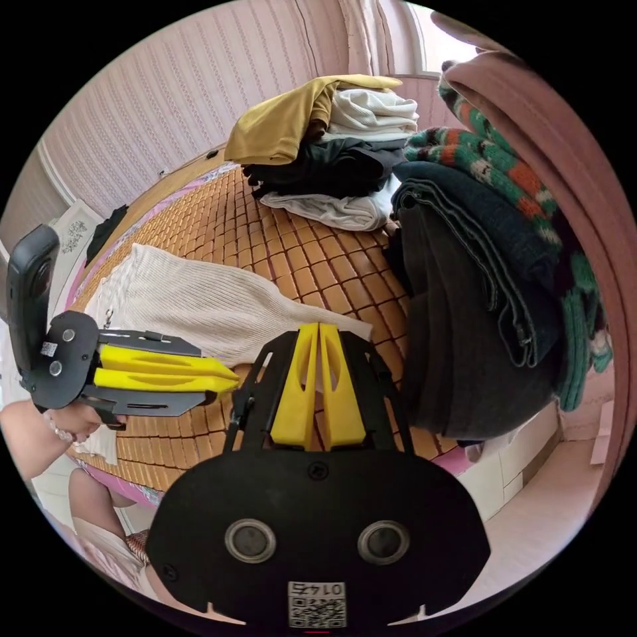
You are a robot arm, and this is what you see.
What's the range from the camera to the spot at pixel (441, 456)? 14.8cm
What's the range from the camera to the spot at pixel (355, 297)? 24.0cm
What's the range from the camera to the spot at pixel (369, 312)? 22.9cm
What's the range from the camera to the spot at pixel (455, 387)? 11.9cm
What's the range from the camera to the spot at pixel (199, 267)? 31.6cm
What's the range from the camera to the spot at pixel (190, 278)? 30.7cm
